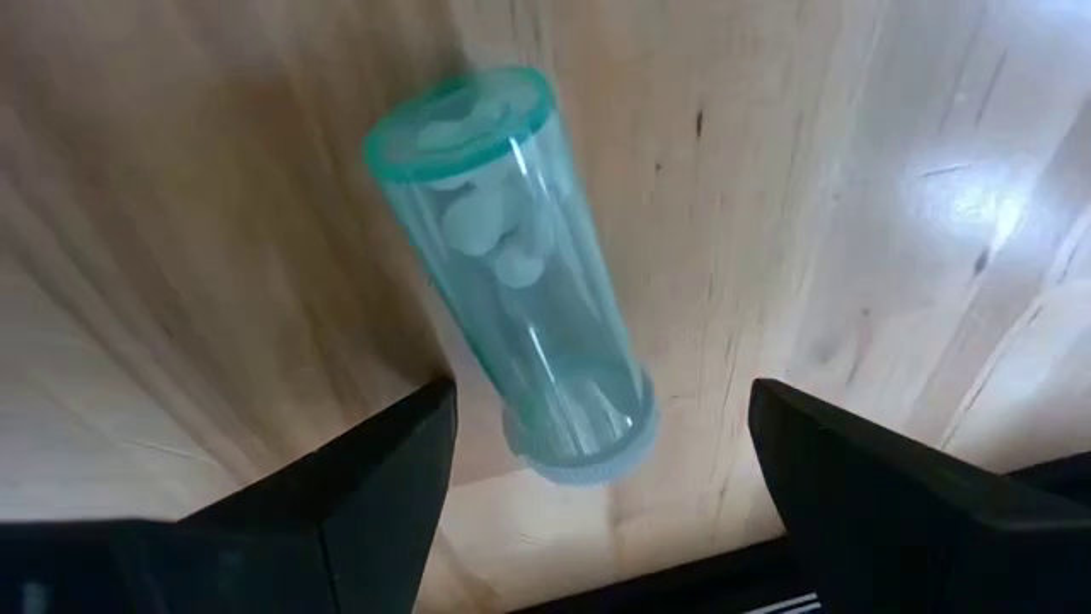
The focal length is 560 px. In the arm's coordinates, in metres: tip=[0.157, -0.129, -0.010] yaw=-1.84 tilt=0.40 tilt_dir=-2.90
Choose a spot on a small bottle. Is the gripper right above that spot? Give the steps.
Small bottle: at (467, 156)
Spot straight below the gripper: (609, 401)
Offset right in the image ≈ -0.022 m
Offset up in the image ≈ 0.058 m
Image right, in the arm's axes = (cos(yaw), sin(yaw)) = (cos(-1.84), sin(-1.84)) = (-0.266, -0.964)
Image up, in the arm's axes = (-sin(yaw), cos(yaw)) = (0.964, -0.266)
Move = offset right × image right + offset up × image up = -0.022 × (-0.266, -0.964) + 0.058 × (0.964, -0.266) = (0.062, 0.006) m
New position = tip + move = (0.157, -0.129) + (0.062, 0.006) = (0.219, -0.123) m
Length of the move = √(0.062² + 0.006²) = 0.062 m
Lined up (within 0.02 m)? 0.062 ≥ 0.02, so no
